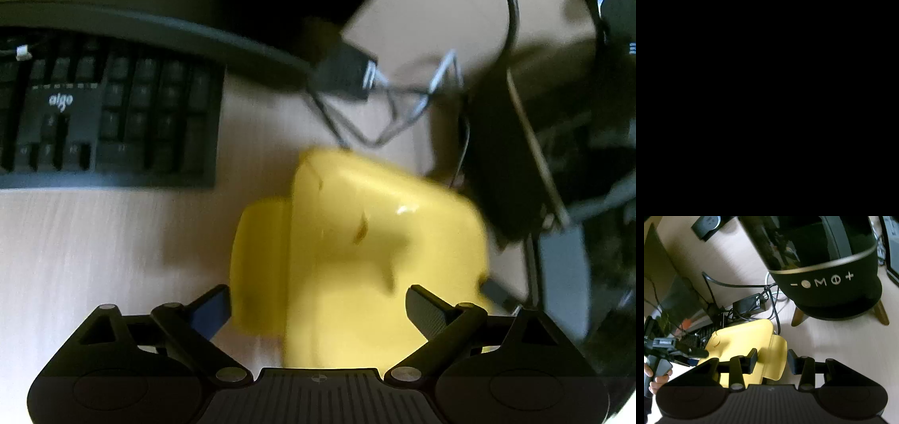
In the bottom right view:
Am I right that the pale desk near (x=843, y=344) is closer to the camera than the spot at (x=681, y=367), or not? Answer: Yep
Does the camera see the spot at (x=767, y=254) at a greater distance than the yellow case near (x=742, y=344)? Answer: Nope
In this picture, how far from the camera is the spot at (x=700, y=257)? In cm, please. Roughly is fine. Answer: That's 32cm.
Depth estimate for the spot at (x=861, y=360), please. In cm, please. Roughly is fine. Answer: The depth is 14cm.
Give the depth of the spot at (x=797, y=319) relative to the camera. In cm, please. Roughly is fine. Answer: The depth is 26cm.
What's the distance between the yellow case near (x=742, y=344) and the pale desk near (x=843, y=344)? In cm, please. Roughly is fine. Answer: It's about 17cm.
